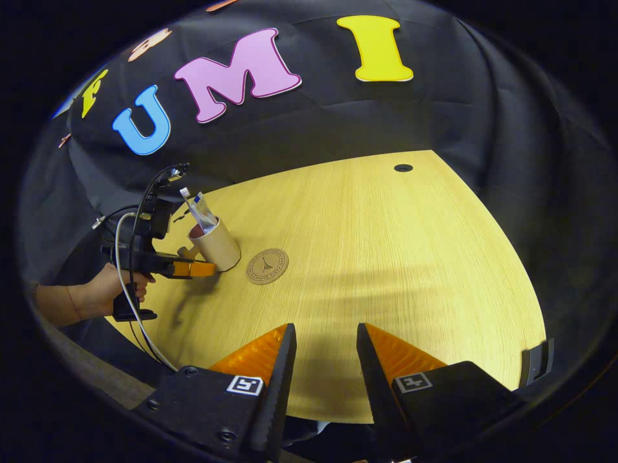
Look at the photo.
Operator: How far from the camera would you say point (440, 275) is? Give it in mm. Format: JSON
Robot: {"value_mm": 248}
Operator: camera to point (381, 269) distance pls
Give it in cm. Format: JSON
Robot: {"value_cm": 29.4}
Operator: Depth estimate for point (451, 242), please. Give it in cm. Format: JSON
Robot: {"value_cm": 28.2}
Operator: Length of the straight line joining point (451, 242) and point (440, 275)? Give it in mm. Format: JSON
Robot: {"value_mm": 78}
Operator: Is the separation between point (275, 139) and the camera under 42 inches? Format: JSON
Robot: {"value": true}
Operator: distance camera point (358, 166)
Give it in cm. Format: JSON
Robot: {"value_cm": 58.9}
